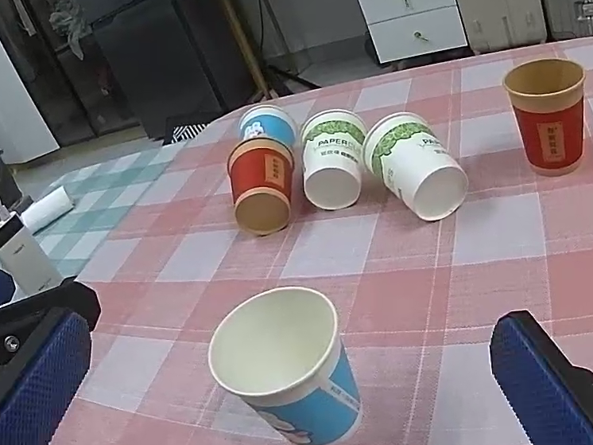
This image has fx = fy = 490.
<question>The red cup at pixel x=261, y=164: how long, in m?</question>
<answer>around 0.101 m</answer>
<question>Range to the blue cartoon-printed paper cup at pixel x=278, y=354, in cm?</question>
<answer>around 28.2 cm</answer>
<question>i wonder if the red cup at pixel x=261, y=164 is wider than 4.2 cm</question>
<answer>yep</answer>
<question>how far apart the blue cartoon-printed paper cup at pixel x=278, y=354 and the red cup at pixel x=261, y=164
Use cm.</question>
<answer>around 23.6 cm</answer>
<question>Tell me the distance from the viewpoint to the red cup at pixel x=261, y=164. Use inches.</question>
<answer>around 19.1 in</answer>
